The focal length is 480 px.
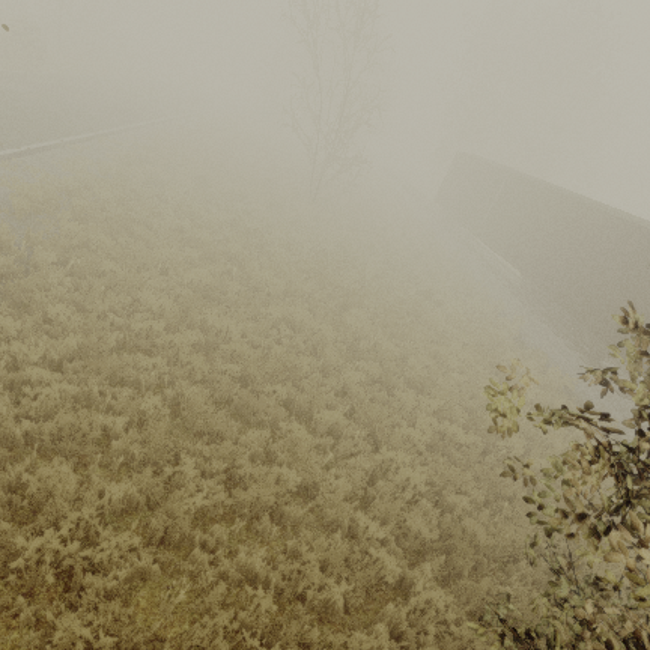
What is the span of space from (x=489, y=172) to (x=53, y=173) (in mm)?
22624

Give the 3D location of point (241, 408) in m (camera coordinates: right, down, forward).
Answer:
(-1.50, 1.50, 8.53)

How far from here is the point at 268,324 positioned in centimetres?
1151

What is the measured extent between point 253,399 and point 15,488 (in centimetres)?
358

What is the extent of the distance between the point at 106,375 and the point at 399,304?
33.4 ft

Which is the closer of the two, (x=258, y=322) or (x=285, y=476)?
(x=285, y=476)

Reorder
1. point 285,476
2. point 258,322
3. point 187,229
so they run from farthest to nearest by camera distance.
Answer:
point 187,229 > point 258,322 > point 285,476

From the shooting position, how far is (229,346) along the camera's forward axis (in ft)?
31.3

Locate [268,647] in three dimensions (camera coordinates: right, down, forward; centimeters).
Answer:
(-63, 355, 520)

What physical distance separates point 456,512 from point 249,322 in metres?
5.98

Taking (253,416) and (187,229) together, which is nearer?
(253,416)

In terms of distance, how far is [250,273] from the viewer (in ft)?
44.3

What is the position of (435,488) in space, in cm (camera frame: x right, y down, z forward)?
(185, 274, 803)

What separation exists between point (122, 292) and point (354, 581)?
751 cm

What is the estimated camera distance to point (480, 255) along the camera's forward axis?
1105 inches

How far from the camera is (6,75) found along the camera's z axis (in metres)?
24.5

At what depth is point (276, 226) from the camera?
1905 centimetres

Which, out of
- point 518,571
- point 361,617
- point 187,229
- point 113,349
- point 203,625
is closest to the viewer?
point 203,625

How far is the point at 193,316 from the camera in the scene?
10.1 m

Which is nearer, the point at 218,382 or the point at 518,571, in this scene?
the point at 518,571

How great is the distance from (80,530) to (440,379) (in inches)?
348
